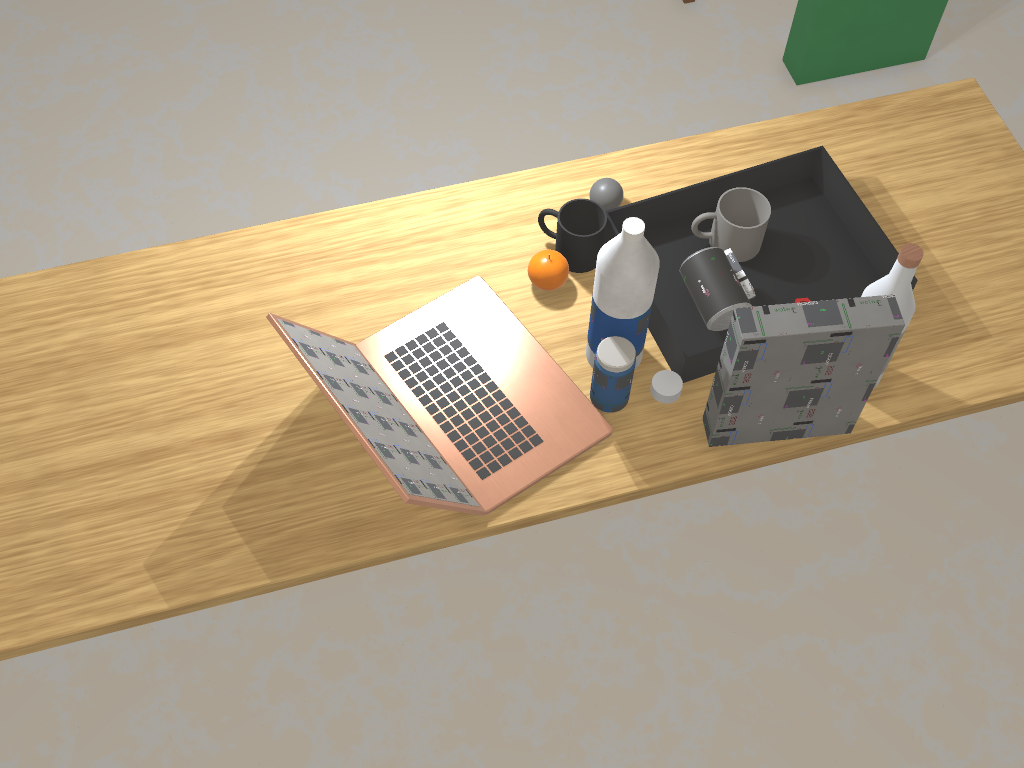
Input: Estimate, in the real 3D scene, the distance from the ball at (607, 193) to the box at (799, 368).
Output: Roughly 0.5 meters.
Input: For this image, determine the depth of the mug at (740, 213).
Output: Roughly 2.0 meters.
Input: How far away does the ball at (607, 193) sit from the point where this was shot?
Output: Roughly 2.0 meters.
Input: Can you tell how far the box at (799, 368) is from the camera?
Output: Roughly 1.7 meters.
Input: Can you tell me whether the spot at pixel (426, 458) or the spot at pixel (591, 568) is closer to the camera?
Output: The spot at pixel (426, 458).
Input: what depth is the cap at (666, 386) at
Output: Roughly 1.9 meters.
